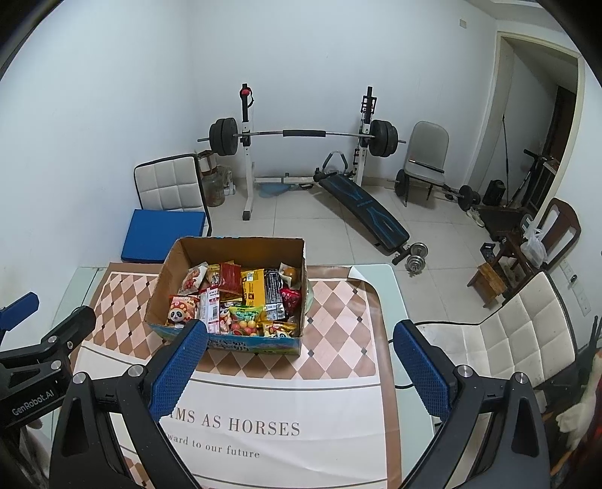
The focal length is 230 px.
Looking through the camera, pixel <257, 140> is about 1.93 metres away.
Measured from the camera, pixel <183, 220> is 1.07 metres away.
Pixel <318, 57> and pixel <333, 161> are 1.02 metres apart.
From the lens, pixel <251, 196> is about 2.07 metres away.
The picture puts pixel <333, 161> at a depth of 2.09 metres.
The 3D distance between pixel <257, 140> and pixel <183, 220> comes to 1.25 metres.
